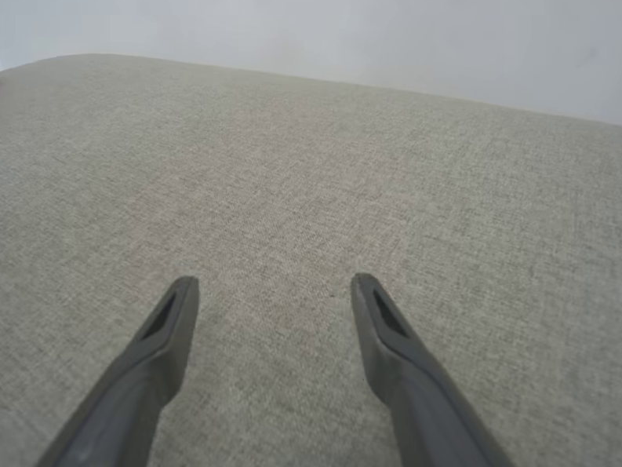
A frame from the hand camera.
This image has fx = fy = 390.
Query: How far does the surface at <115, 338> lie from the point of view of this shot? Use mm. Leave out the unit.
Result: 112
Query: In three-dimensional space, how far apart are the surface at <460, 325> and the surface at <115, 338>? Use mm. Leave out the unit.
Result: 102
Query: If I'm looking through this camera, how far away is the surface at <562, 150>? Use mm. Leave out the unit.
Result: 190
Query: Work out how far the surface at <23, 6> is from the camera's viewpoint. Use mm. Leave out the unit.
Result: 715
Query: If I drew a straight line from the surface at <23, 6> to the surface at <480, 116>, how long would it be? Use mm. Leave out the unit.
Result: 870
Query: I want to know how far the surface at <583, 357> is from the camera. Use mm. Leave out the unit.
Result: 99
